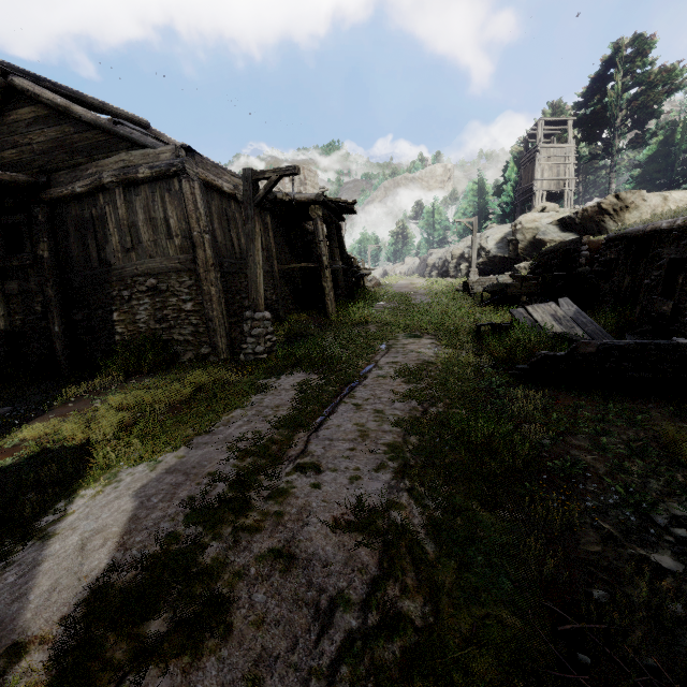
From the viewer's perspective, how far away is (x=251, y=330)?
894 centimetres

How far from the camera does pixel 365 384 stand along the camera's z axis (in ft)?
21.6

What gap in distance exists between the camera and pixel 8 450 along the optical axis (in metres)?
5.14

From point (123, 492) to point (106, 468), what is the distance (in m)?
0.92

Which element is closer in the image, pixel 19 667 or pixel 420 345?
pixel 19 667

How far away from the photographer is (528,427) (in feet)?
15.9

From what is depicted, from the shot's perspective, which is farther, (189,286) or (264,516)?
(189,286)

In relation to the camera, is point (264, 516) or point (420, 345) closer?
point (264, 516)

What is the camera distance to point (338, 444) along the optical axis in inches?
177

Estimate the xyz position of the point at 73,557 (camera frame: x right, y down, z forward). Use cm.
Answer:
(-230, 182, 292)

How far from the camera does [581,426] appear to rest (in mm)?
4828

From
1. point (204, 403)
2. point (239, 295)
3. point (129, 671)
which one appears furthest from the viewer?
point (239, 295)

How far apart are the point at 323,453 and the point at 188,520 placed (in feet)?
5.38

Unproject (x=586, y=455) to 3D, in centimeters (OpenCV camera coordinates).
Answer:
(295, 136, 417)

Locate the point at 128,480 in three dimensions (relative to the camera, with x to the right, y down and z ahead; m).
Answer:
(-2.48, 1.58, 3.96)

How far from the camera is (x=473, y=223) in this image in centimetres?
2420

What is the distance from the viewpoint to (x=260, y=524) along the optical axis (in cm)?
322

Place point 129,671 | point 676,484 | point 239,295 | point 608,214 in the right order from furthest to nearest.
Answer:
1. point 608,214
2. point 239,295
3. point 676,484
4. point 129,671

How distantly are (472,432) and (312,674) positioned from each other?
9.55 feet

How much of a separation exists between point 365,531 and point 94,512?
2711 mm

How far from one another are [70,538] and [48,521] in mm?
556

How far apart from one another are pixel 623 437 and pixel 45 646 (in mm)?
6104

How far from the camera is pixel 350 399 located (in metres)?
5.95
